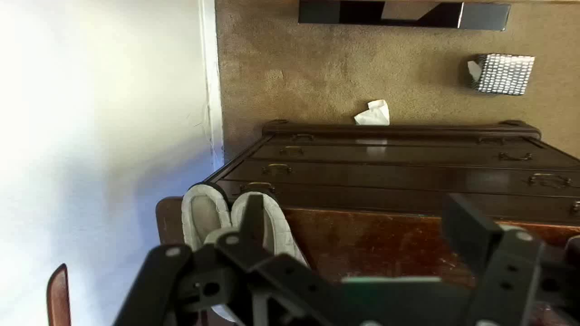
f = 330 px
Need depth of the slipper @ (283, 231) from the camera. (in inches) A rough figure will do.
approx. 20 inches
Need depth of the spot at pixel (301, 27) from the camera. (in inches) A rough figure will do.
approx. 47 inches
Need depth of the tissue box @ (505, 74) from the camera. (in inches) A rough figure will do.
approx. 40 inches
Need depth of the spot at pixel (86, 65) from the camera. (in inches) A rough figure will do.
approx. 29 inches
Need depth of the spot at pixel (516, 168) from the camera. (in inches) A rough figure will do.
approx. 30 inches
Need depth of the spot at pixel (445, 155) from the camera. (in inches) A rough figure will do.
approx. 34 inches
